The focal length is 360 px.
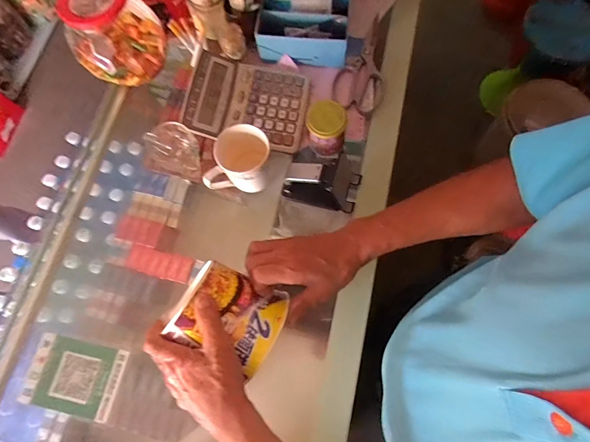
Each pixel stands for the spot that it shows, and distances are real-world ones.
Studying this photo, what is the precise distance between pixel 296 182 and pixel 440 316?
0.973 feet

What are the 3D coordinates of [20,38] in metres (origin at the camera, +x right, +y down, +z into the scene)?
(-1.276, -0.853, 1.715)

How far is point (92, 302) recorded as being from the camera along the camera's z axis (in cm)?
73.9

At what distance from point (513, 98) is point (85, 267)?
168.9cm

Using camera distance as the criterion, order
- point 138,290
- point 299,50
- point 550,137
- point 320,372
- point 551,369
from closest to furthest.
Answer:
point 551,369
point 550,137
point 299,50
point 138,290
point 320,372

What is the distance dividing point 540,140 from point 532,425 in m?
0.26

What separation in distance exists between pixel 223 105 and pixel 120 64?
19.2cm

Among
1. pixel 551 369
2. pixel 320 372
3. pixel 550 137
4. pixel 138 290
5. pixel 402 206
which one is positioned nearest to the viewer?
pixel 551 369

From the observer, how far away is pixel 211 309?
0.41 meters

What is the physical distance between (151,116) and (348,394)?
2.479 feet

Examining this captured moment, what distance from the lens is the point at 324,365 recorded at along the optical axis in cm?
85.5

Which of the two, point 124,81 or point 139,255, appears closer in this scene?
point 124,81

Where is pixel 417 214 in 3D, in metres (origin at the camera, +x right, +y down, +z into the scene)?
(0.151, -0.008, 0.430)

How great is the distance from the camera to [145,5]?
22.98 inches

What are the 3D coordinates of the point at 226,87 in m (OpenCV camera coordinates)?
(-0.117, -0.230, 0.614)

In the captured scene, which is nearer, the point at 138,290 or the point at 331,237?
the point at 331,237

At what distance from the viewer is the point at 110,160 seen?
0.97m

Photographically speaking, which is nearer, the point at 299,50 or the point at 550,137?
the point at 550,137

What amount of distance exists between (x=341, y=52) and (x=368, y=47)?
2.73 inches

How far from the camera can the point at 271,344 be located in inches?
16.85

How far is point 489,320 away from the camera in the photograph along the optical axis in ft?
0.88

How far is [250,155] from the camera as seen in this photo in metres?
0.58

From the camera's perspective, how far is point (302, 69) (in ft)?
2.10
